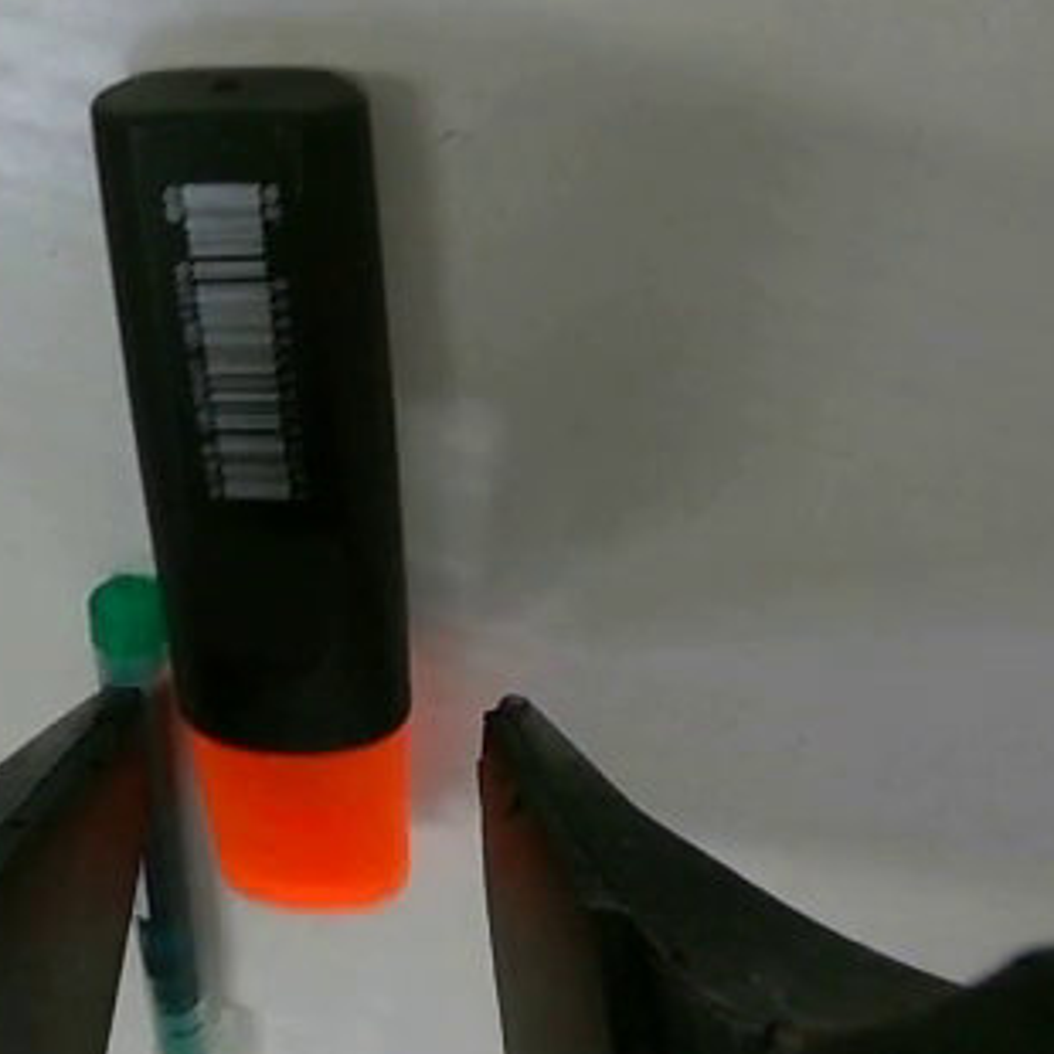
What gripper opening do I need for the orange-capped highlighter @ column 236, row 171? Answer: I'd say 1.0 inches.
